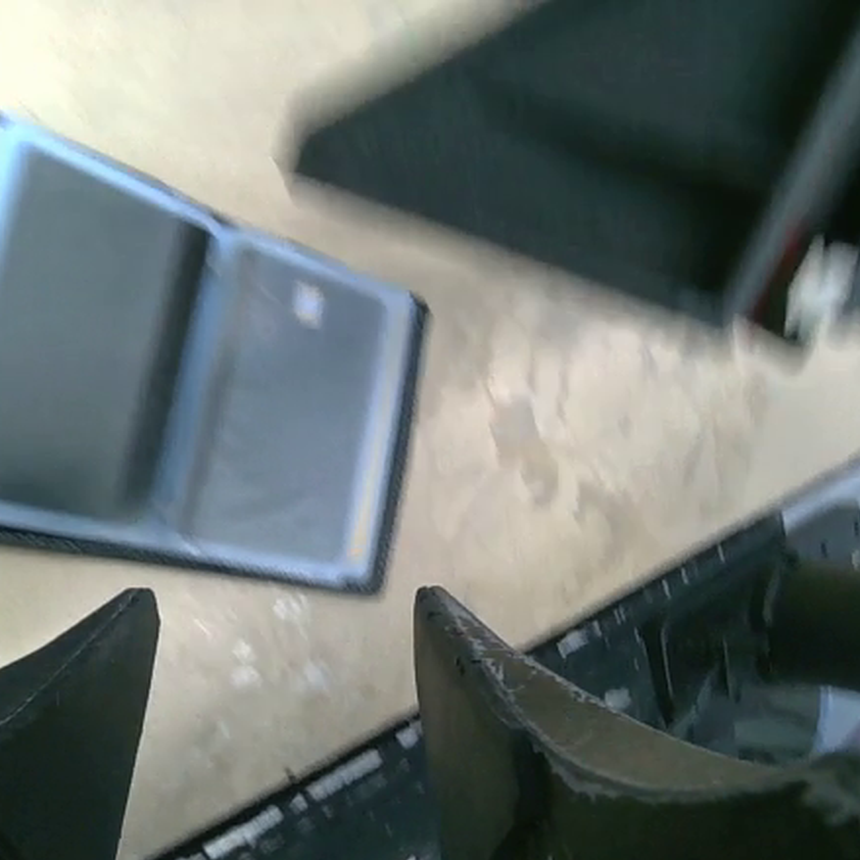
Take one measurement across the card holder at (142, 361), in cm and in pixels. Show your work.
Real span ≈ 10.2 cm
Edge pixels: (71, 551), (126, 167)
Span in the image = √((126 − 71)² + (551 − 167)²) = 388 px
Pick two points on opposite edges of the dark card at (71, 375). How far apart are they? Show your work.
Real span ≈ 8.4 cm
Edge pixels: (38, 506), (120, 189)
Span in the image = √((120 − 38)² + (506 − 189)²) = 327 px
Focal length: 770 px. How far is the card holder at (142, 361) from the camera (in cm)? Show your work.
Depth = focal length × real span / span in the image = 770 × 10.2 / 388 = 20.2 cm
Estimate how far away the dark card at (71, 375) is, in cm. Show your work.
Depth = focal length × real span / span in the image = 770 × 8.4 / 327 = 19.8 cm
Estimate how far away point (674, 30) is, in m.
0.110
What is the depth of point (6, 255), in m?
0.183
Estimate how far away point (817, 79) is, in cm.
10.6
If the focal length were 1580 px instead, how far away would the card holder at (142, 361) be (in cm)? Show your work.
Depth = focal length × real span / span in the image = 1580 × 10.2 / 388 = 41.5 cm
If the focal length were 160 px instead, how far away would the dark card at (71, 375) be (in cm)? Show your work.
Depth = focal length × real span / span in the image = 160 × 8.4 / 327 = 4.1 cm
